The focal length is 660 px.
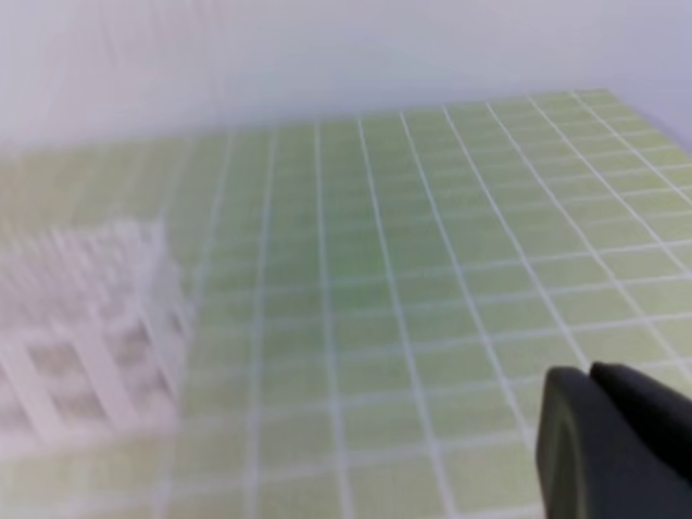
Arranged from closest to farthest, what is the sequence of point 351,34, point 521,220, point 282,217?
point 521,220 < point 282,217 < point 351,34

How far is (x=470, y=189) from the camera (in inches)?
22.96

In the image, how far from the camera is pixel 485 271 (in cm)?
46.6

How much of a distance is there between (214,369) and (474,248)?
0.21 metres

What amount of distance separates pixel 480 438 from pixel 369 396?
0.215 feet

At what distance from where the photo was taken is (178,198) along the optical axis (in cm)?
62.5

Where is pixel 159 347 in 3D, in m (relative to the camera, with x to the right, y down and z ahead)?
(-0.103, 0.049, 0.361)

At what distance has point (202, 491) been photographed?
1.054 ft

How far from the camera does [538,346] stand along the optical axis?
1.279 feet

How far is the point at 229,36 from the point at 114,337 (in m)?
0.48

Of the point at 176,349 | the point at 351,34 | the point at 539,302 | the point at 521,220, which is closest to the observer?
the point at 176,349

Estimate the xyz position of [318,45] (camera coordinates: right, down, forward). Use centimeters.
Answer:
(-3.0, -23.3, 72.9)

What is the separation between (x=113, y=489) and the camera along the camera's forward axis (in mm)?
329

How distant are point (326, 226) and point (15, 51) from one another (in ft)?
1.39

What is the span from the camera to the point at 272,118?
30.24 inches

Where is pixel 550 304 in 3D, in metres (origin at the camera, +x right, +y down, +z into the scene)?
(0.130, 0.029, 0.425)

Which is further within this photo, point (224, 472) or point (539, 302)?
point (539, 302)

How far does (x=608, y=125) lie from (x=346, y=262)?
35.0cm

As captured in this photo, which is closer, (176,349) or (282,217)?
(176,349)

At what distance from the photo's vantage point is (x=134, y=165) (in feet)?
2.33

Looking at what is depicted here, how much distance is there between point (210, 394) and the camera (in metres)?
0.38

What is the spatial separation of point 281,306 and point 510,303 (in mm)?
152
